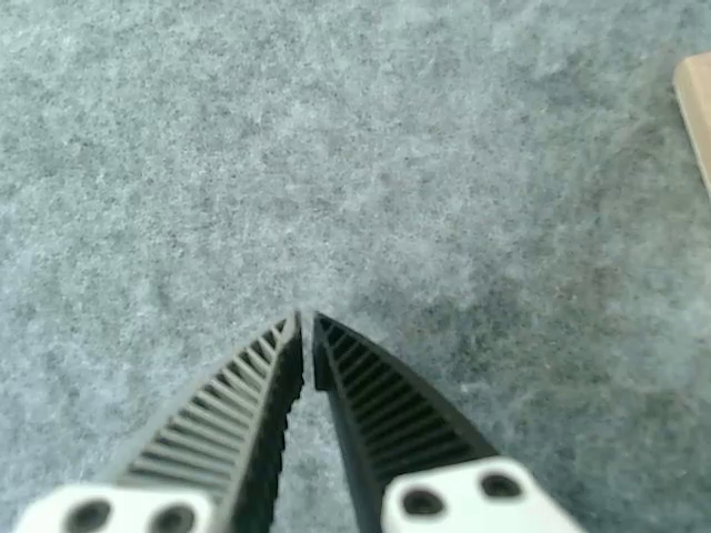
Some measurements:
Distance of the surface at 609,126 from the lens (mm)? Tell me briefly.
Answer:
That's 146 mm.
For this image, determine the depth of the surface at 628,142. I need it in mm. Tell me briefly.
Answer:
145 mm.
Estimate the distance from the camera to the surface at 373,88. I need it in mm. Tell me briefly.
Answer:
About 156 mm.
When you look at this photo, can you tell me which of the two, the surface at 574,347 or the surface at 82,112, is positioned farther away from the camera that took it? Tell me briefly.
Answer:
The more distant is the surface at 82,112.
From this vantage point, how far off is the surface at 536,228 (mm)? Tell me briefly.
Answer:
Somewhere near 146 mm.
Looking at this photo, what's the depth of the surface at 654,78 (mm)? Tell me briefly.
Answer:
Roughly 146 mm.
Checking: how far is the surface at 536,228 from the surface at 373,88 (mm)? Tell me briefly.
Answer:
Straight line: 64 mm.
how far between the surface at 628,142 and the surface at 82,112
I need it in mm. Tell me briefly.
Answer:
I get 168 mm.
